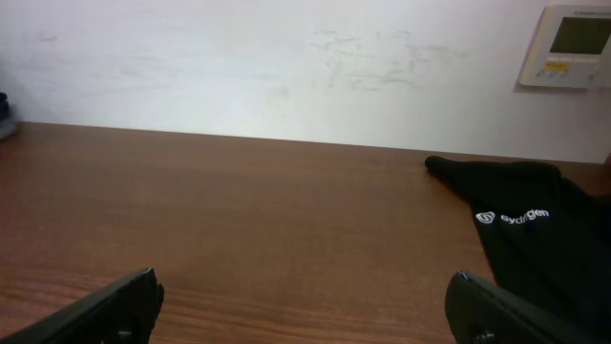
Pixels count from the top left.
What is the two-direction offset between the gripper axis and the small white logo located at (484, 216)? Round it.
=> Go 0.24 metres right and 0.15 metres down.
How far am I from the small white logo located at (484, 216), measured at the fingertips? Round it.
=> It's 0.40 metres.
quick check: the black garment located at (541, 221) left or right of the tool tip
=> Easy: right.
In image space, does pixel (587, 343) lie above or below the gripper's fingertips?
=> In the photo, pixel (587, 343) is below the gripper's fingertips.
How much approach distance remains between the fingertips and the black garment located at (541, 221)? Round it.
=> Roughly 0.27 metres ahead of the tips.
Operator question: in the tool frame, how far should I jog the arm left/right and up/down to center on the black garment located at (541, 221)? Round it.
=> Move the gripper 0.31 metres right and 0.15 metres down.
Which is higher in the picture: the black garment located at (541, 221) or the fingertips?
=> In the picture, the black garment located at (541, 221) appears higher than the fingertips.
